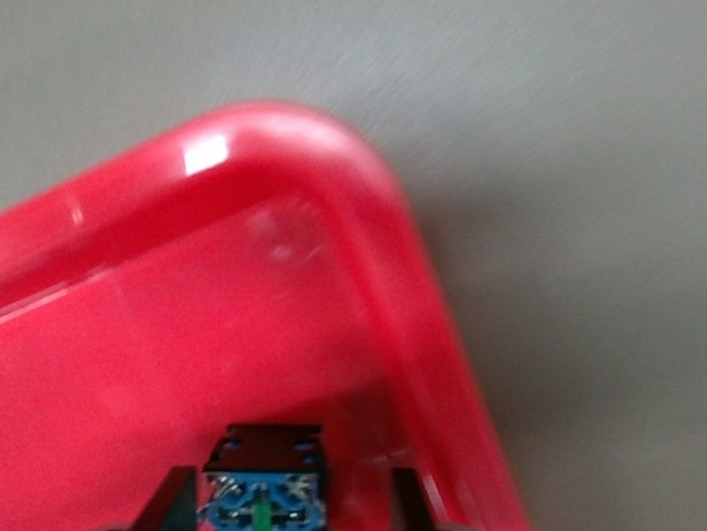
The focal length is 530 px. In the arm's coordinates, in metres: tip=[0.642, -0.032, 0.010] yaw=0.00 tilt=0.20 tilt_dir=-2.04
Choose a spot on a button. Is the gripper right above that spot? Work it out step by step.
Button: at (265, 505)
Going straight down, the gripper lands at: (292, 492)
Gap right in the image ≈ -0.005 m
Gap up in the image ≈ 0.006 m, ignoring height (the point only appears below the landing spot because of the viewpoint)
Image right, in the arm's axes = (cos(yaw), sin(yaw)) = (cos(0.00), sin(0.00)) = (1.000, 0.000)
Image up, in the arm's axes = (-sin(yaw), cos(yaw)) = (0.000, 1.000)
Move = gap right × image right + gap up × image up = -0.005 × (1.000, 0.000) + 0.006 × (0.000, 1.000) = (-0.005, 0.006) m
Goal = tip + move = (0.642, -0.032) + (-0.005, 0.006) = (0.637, -0.026) m
Distance to move = √((-0.005)² + 0.006²) = 0.008 m
Lined up (within 0.02 m)? 0.008 < 0.02, so yes
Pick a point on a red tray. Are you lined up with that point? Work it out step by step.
Red tray: at (91, 371)
Going straight down, the gripper lands at: (292, 492)
Gap right in the image ≈ -0.070 m
Gap up in the image ≈ 0.033 m
Image right, in the arm's axes = (cos(yaw), sin(yaw)) = (cos(0.00), sin(0.00)) = (1.000, 0.000)
Image up, in the arm's axes = (-sin(yaw), cos(yaw)) = (0.000, 1.000)
Move = gap right × image right + gap up × image up = -0.070 × (1.000, 0.000) + 0.033 × (0.000, 1.000) = (-0.070, 0.033) m
Goal = tip + move = (0.642, -0.032) + (-0.070, 0.033) = (0.572, 0.001) m
Distance to move = √((-0.070)² + 0.033²) = 0.077 m
Lined up (within 0.02 m)? 0.077 ≥ 0.02, so no
